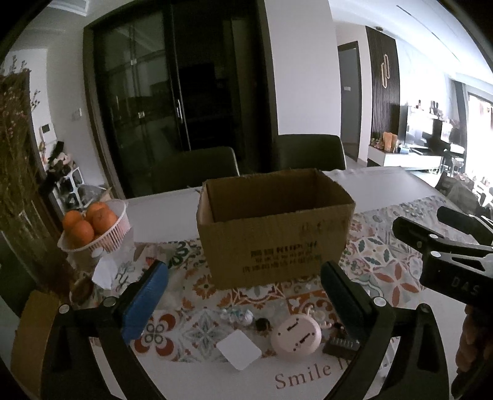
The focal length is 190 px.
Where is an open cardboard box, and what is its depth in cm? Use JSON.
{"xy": [274, 234], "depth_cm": 24.9}
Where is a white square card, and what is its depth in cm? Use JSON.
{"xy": [239, 354], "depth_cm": 20.1}
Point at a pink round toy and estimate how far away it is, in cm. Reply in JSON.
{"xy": [296, 337], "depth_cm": 20.4}
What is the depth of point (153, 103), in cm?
124.0
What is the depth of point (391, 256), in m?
0.320
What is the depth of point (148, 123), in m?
1.323
